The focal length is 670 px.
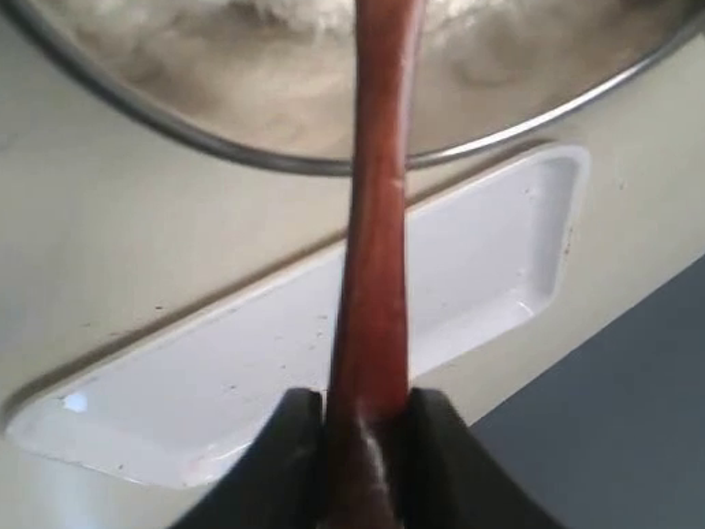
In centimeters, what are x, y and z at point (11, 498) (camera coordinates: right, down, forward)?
(-16.7, 11.5, 34.0)

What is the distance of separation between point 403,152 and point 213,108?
0.028 metres

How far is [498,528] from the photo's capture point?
2.94 inches

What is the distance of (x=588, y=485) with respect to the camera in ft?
1.945

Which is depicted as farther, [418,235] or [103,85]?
[418,235]

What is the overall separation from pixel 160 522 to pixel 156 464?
0.473 feet

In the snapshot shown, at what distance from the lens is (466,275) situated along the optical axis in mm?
347

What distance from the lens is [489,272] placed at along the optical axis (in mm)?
358

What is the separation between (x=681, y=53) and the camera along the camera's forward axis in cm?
26.1

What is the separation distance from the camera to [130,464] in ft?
1.154

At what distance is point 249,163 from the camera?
3.85 inches

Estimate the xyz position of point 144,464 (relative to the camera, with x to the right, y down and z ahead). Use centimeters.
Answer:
(-11.0, 10.6, 36.4)

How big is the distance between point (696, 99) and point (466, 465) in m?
0.270

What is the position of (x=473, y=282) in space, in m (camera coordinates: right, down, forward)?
(0.065, 0.010, 0.360)

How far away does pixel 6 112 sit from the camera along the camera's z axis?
0.517 ft

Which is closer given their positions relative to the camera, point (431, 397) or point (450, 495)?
point (450, 495)

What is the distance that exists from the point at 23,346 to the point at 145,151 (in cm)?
9.7

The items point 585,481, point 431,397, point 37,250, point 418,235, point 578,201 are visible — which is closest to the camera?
point 431,397

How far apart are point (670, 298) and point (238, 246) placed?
427 millimetres

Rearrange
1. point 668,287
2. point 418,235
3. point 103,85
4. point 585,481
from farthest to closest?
point 585,481, point 668,287, point 418,235, point 103,85

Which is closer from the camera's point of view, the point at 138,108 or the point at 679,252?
the point at 138,108

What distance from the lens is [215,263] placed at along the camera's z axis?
0.798 ft

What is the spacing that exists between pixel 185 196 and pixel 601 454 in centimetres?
49.8
